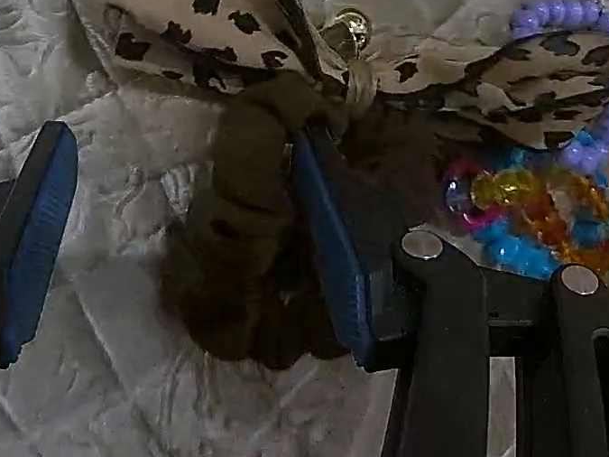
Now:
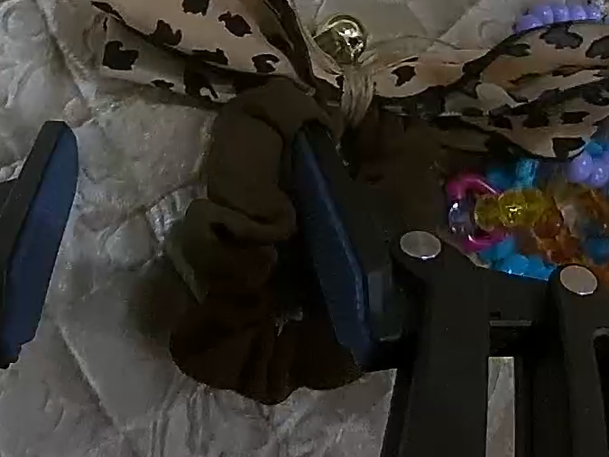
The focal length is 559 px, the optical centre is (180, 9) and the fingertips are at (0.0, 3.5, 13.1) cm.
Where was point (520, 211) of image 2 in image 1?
[513, 191]
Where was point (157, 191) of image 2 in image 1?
[170, 161]
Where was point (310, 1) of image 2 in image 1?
out of view
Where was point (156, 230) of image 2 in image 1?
[170, 198]
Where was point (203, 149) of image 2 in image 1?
[212, 135]
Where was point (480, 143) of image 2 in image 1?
[475, 134]
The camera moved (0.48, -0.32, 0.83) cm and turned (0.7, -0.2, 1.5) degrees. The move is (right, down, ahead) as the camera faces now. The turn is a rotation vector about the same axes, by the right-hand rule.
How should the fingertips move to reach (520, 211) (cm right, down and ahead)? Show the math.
Same point in image 1: (513, 191)
Lens distortion: too large to triangulate
Depth by eye ≈ 11.3 cm
Right of the camera ≈ 8.4 cm
Down from the camera ≈ 5.0 cm
Offset = (right, down, depth) - fingertips = (8.4, 5.0, 11.3) - (0.0, 3.5, 13.1) = (8.4, 1.5, -1.8) cm
Between the fingers? no
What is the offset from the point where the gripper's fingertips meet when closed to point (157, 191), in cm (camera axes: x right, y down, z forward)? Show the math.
Same point in image 1: (170, 161)
Lens distortion: too large to triangulate
Depth by eye ≈ 12.4 cm
Right of the camera ≈ -0.5 cm
Down from the camera ≈ 4.2 cm
Offset = (right, down, depth) - fingertips = (-0.5, 4.2, 12.4) - (0.0, 3.5, 13.1) = (-0.5, 0.7, -0.7) cm
Between the fingers? yes
